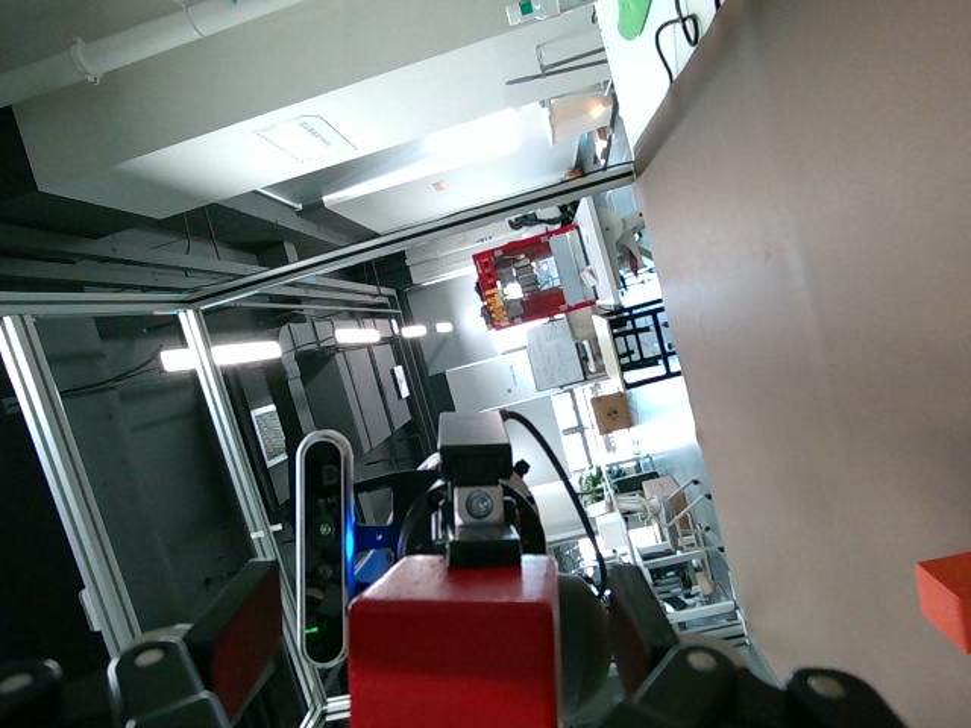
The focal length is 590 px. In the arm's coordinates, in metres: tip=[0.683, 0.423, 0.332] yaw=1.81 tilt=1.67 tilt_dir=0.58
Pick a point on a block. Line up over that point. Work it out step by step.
Block: at (454, 652)
Spot straight below the gripper: (452, 579)
Gap right in the image: about -0.002 m
Gap up in the image: about 0.025 m (measured parallel to the ground, though from here the point appears below the landing spot)
Image right, in the arm's axes = (cos(yaw), sin(yaw)) = (cos(1.81), sin(1.81)) = (-0.237, 0.972)
Image up, in the arm's axes = (-sin(yaw), cos(yaw)) = (-0.972, -0.237)
Move = gap right * image right + gap up * image up = -0.002 * (-0.237, 0.972) + 0.025 * (-0.972, -0.237) = (-0.024, -0.008) m
New position = tip + move = (0.683, 0.423) + (-0.024, -0.008) = (0.659, 0.415) m
Length of the move = sqrt((-0.024)^2 + (-0.008)^2) = 0.025 m
Lined up before moving (within 0.02 m)? 0.025 >= 0.02, so no
